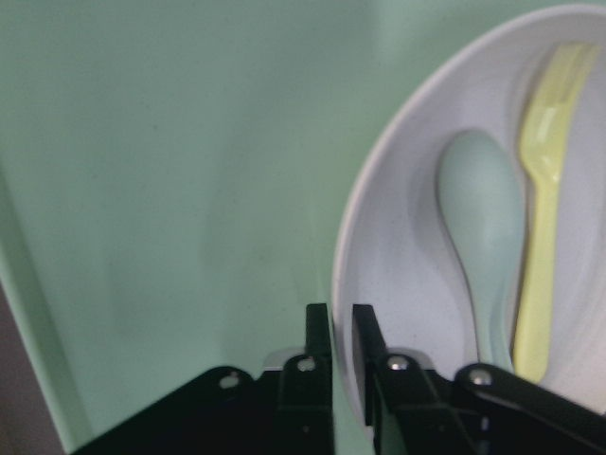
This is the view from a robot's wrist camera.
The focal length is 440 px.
* **point-to-point distance the plate near (x=397, y=264)–the surface at (x=11, y=227):** 135 millimeters
* **point-to-point distance the surface at (x=531, y=177)–the surface at (x=209, y=128):** 142 millimeters
* **point-to-point distance the surface at (x=588, y=88)–the surface at (x=251, y=390):** 196 millimeters
* **point-to-point distance the surface at (x=55, y=150)–the surface at (x=428, y=286):** 149 millimeters
* **lens-to-plate near (x=397, y=264) distance:** 183 millimeters
* **the surface at (x=428, y=286) z-depth:** 193 millimeters
